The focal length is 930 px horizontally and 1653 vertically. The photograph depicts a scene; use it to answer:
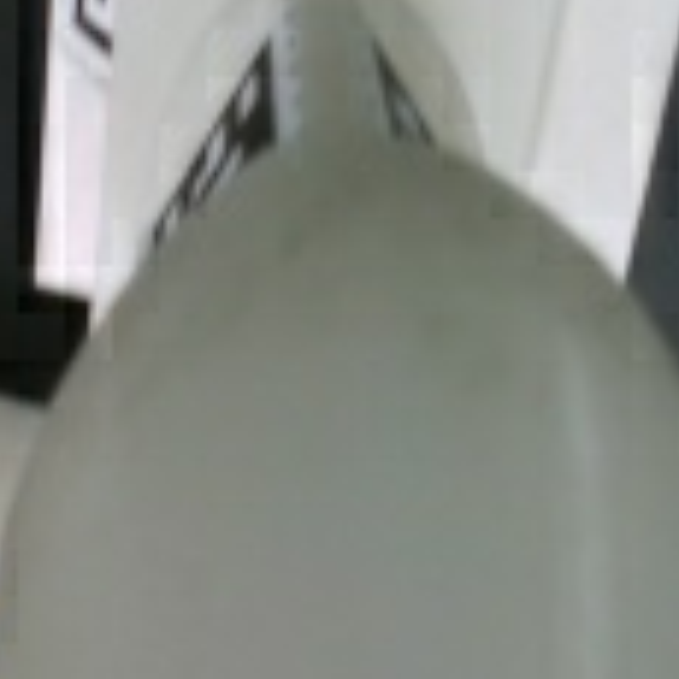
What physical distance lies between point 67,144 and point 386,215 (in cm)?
12.9

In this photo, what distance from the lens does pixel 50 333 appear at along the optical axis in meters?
0.196

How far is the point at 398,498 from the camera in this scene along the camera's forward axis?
0.050 meters

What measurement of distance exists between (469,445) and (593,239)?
12.5 cm

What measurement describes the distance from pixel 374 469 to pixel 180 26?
0.238 ft

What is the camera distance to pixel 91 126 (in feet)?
0.560

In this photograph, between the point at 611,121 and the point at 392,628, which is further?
the point at 611,121

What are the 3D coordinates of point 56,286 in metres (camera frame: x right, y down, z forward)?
(-0.056, -0.006, 0.184)

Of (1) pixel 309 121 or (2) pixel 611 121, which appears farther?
(2) pixel 611 121

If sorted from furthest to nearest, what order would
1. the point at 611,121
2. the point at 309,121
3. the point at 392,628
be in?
the point at 611,121 → the point at 309,121 → the point at 392,628

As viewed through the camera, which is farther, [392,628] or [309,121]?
[309,121]

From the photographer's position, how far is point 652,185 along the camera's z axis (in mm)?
202

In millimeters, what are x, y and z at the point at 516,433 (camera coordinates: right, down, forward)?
(10, 3, 52)

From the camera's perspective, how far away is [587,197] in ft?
0.546

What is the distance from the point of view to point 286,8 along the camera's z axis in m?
0.102

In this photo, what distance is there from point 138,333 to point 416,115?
5.2cm

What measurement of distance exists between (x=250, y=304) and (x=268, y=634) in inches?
0.46

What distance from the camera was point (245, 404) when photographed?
52 millimetres

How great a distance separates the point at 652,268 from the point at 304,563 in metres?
0.175

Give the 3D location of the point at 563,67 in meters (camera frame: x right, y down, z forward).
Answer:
(0.038, -0.026, 0.159)

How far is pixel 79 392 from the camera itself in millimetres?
60

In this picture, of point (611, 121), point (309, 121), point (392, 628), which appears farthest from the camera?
point (611, 121)

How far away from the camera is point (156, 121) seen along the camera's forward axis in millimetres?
117
